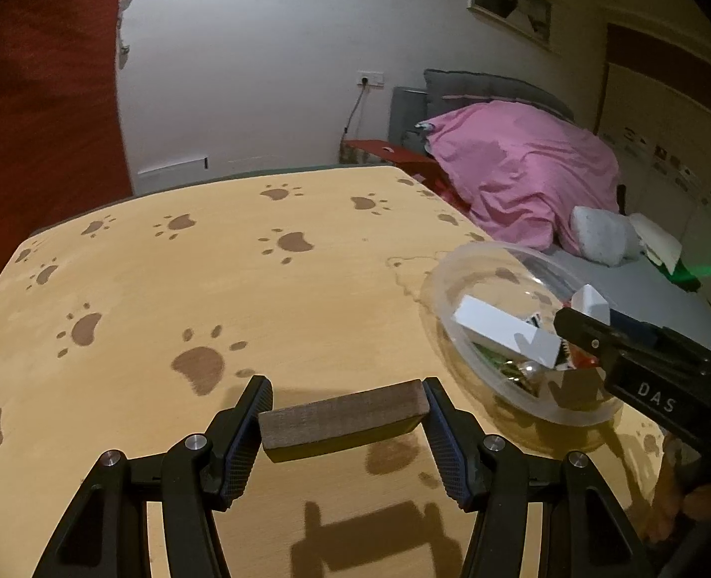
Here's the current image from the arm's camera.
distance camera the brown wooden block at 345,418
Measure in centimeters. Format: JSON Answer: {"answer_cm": 9.6}
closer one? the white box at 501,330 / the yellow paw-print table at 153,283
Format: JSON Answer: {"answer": "white box"}
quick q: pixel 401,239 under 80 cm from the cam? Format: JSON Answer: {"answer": true}
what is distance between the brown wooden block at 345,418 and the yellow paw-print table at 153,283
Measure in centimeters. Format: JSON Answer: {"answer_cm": 26.7}
